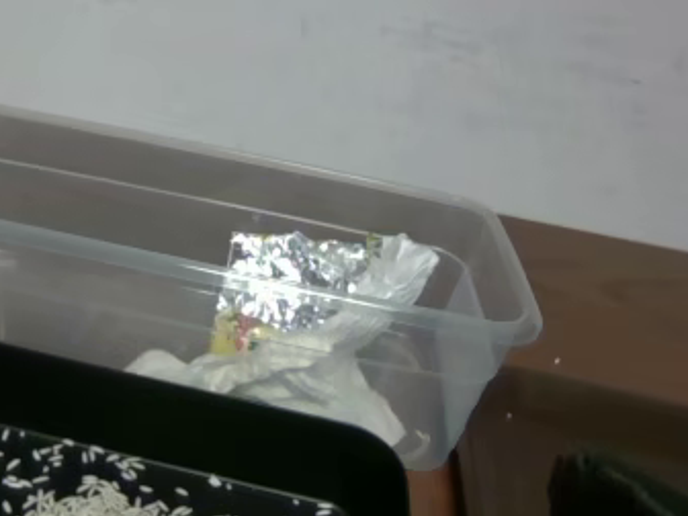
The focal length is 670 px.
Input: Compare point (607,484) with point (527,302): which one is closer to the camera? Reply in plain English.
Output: Should be point (607,484).
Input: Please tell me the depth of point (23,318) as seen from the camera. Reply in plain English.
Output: 294 mm.
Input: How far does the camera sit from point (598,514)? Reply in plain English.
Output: Depth: 91 mm.
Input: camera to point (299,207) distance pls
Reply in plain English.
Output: The camera is 397 mm from point (299,207).
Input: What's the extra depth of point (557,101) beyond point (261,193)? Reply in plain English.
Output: Something like 203 mm.
